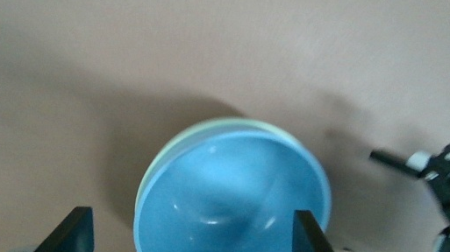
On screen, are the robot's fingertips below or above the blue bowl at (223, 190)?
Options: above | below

below

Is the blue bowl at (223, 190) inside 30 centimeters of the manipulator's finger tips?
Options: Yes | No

Yes

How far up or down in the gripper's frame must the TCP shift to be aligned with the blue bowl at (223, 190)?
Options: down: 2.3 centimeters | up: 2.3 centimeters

down: 2.3 centimeters

